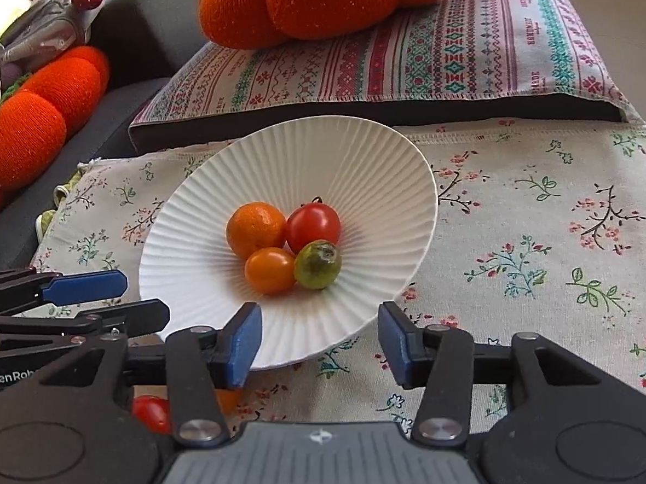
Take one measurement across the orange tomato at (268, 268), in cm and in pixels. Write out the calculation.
Real span ≈ 3.1 cm
Endpoints: (268, 247), (270, 294)
Apparent span = √((270 - 268)² + (294 - 247)²) = 47 px
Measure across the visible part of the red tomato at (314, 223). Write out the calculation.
Real span ≈ 3.6 cm
Endpoints: (286, 231), (338, 218)
Apparent span = √((338 - 286)² + (231 - 218)²) = 54 px
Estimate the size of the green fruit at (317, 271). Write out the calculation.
Real span ≈ 3.0 cm
Endpoints: (317, 240), (317, 289)
Apparent span = 289 - 240 = 49 px
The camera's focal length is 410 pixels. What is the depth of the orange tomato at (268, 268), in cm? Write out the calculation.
Distance from the camera = focal length · real span / apparent span = 410 · 3.1 / 47 = 27.0 cm
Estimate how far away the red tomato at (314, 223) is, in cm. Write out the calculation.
Distance from the camera = focal length · real span / apparent span = 410 · 3.6 / 54 = 27.3 cm
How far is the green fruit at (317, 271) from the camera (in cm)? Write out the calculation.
Distance from the camera = focal length · real span / apparent span = 410 · 3.0 / 49 = 25.1 cm
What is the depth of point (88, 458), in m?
0.044
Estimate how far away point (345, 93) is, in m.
0.353
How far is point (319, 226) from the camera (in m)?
0.263
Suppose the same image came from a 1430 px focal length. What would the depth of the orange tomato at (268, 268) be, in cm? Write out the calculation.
Distance from the camera = focal length · real span / apparent span = 1430 · 3.1 / 47 = 94.3 cm
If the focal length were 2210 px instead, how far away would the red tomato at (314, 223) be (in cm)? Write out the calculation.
Distance from the camera = focal length · real span / apparent span = 2210 · 3.6 / 54 = 147.3 cm
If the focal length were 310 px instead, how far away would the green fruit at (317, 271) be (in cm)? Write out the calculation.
Distance from the camera = focal length · real span / apparent span = 310 · 3.0 / 49 = 19.0 cm
